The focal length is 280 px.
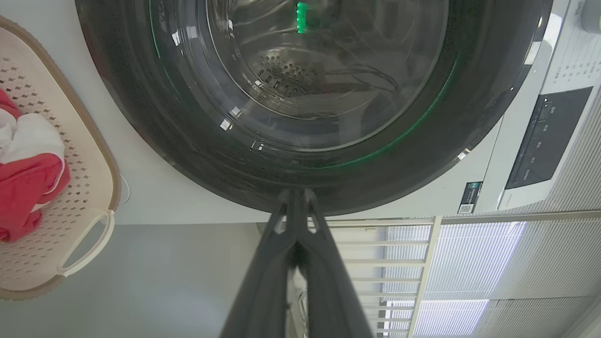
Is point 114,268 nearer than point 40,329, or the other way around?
point 40,329

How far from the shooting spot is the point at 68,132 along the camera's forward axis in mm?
404

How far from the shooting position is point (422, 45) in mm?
325

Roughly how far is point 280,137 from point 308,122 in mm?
46

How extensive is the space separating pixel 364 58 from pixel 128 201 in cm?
45.5

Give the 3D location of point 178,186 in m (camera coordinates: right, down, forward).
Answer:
(-0.200, 0.030, 0.450)

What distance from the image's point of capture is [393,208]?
43.3 cm

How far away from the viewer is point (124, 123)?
414mm

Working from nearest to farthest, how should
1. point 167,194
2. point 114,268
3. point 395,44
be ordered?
point 395,44 → point 167,194 → point 114,268

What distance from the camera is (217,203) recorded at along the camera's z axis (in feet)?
1.496

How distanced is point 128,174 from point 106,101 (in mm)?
124

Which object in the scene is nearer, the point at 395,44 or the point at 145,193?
the point at 395,44

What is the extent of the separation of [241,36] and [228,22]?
22mm

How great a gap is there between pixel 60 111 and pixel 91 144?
2.43 inches

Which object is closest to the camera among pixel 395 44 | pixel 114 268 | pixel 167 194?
pixel 395 44

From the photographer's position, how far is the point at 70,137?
40.9cm

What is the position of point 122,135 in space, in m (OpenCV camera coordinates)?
(-0.278, -0.052, 0.423)

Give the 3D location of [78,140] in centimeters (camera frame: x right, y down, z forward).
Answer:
(-34.4, -4.4, 41.3)

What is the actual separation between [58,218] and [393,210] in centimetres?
53.9

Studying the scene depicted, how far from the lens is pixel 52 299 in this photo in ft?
1.584

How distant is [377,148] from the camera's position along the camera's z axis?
0.383 meters

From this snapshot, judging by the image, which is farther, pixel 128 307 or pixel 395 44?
pixel 128 307

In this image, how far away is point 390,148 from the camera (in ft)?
1.229
